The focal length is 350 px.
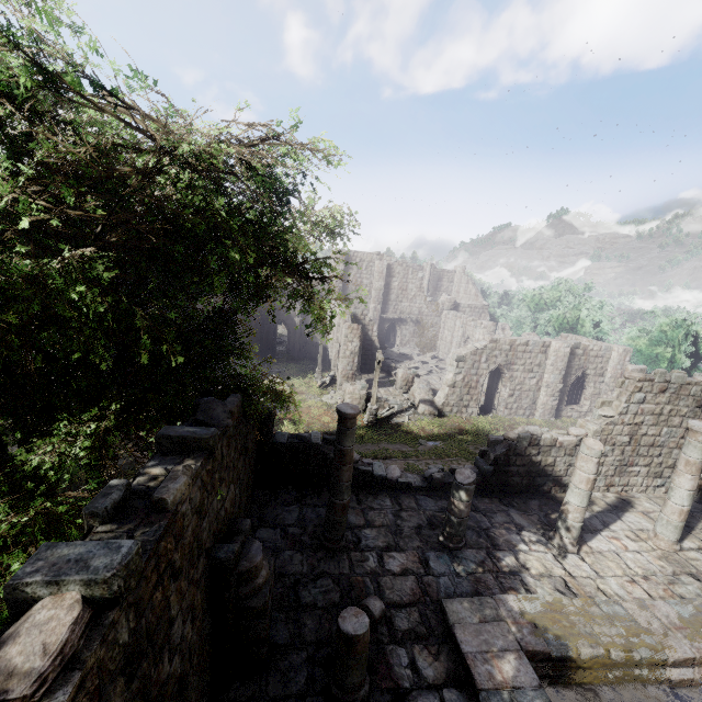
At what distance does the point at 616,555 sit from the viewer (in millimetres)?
10312

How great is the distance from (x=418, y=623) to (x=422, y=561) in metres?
1.81

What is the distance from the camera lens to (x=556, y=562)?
32.3ft

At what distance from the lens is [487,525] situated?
1102 centimetres

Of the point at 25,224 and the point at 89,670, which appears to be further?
the point at 25,224

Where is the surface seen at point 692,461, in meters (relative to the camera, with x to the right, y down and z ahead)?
(9.94, 3.21, 10.21)

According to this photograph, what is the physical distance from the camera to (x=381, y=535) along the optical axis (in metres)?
10.2

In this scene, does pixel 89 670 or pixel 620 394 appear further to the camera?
pixel 620 394

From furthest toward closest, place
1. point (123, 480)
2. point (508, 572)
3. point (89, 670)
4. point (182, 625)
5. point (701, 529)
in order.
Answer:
point (701, 529), point (508, 572), point (182, 625), point (123, 480), point (89, 670)

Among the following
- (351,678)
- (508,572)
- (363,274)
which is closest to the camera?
(351,678)

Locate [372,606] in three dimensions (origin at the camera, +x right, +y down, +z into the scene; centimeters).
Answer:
(46, 553, 761)

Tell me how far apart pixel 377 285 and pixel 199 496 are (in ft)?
127

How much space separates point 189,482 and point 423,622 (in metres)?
6.57

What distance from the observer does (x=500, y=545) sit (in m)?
10.2

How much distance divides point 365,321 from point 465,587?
25.9 metres

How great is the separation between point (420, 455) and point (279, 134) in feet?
57.8

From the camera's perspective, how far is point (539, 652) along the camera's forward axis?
23.0 ft

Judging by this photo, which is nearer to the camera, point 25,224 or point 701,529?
point 25,224

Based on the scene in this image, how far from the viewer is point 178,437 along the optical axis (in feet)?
16.9

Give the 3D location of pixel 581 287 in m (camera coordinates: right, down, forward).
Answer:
(30.32, -8.28, 46.09)

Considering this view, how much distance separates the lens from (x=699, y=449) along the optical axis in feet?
33.2

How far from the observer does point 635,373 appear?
1266 centimetres

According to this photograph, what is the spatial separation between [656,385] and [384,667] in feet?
42.0
